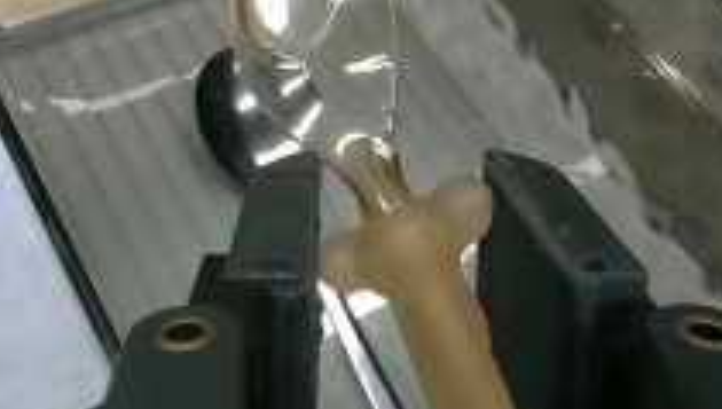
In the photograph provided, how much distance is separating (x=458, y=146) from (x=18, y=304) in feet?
0.486

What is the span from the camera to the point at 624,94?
0.210 m

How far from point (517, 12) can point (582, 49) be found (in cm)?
2.8

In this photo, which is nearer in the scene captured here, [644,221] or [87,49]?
[644,221]

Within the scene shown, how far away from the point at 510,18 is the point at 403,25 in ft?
0.175

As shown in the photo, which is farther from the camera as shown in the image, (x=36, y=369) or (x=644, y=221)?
(x=644, y=221)

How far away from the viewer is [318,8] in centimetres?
9.9

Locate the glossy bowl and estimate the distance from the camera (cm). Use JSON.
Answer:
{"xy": [318, 32], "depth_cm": 9.9}

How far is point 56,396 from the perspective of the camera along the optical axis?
199mm

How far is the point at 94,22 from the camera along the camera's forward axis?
25.4 centimetres

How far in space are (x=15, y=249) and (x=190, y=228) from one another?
0.166 feet

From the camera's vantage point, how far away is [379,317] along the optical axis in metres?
0.226

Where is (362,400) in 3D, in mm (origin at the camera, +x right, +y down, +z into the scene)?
(0, 55, 213)

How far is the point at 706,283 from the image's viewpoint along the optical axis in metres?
0.212

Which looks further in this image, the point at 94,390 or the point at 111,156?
the point at 111,156

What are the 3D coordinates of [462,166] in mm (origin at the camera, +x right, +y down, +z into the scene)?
(34, -13, 256)

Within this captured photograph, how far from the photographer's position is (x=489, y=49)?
0.831 feet

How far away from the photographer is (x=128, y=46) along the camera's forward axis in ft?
0.827

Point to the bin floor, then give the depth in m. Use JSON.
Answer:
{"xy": [128, 142], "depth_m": 0.235}
